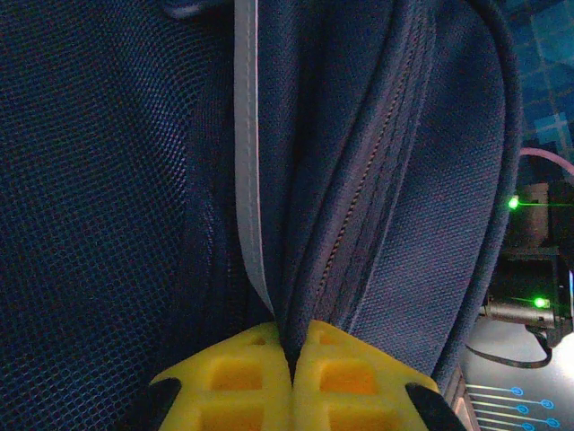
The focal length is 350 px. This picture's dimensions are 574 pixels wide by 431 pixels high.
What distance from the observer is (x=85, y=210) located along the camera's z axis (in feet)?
0.322

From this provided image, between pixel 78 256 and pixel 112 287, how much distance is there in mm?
13

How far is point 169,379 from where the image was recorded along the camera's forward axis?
0.209 feet

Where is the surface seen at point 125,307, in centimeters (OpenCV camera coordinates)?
(-4.3, 2.5, 9.3)

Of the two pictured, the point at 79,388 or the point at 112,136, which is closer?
the point at 79,388

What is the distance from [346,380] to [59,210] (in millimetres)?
87

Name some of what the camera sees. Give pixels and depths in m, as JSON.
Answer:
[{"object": "backpack", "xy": [421, 197], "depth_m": 0.097}]

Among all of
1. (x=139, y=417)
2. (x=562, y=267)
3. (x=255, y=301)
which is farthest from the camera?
(x=562, y=267)

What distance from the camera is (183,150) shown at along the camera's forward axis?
10.6cm

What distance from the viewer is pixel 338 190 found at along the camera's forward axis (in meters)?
0.077

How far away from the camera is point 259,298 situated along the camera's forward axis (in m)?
0.095

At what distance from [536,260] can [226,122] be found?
0.988 ft

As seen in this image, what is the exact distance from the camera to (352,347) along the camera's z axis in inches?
2.95

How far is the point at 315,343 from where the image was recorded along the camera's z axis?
0.258ft

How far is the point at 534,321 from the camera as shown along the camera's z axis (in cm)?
29.0

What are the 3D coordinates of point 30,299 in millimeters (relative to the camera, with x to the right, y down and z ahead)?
(-66, 22, 89)

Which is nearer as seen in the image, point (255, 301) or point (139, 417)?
point (139, 417)

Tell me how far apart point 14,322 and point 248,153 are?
7.1 centimetres
